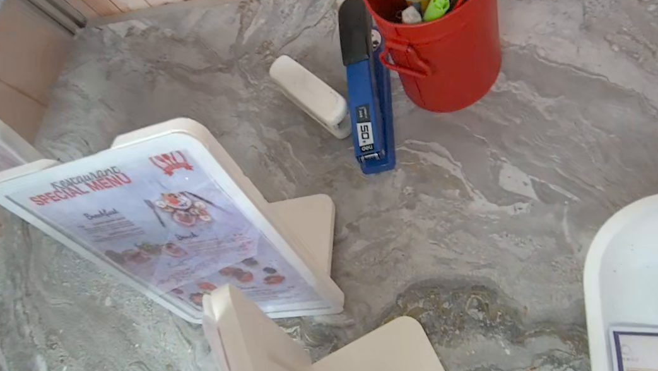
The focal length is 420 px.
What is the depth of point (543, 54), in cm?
37.5
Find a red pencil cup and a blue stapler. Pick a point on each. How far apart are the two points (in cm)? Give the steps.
Red pencil cup: pixel (445, 54), depth ≈ 32.1 cm
Blue stapler: pixel (370, 96), depth ≈ 38.3 cm
Offset across the image ≈ 5.5 cm
Depth offset = 38.3 − 32.1 = 6.2 cm
Total distance = √(offset across the image² + depth offset²) = √(5.5² + 6.2²) = 8.3 cm
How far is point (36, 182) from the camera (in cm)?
25.6
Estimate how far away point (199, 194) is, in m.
0.248
